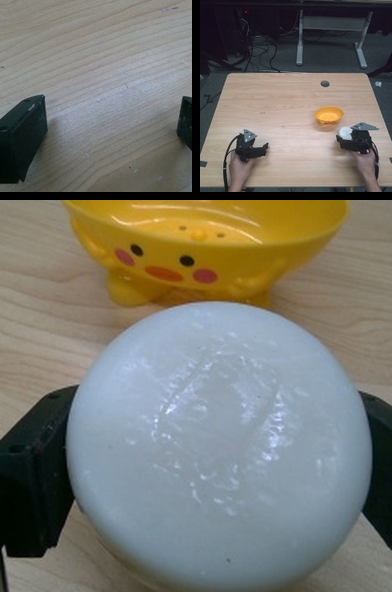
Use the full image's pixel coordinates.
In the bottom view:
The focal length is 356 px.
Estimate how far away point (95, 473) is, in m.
0.069
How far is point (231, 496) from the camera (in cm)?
6.5
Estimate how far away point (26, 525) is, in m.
0.069
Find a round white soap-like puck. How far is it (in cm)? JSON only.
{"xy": [223, 445], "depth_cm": 6.8}
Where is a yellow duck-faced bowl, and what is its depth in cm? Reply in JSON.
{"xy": [203, 244], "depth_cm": 12.4}
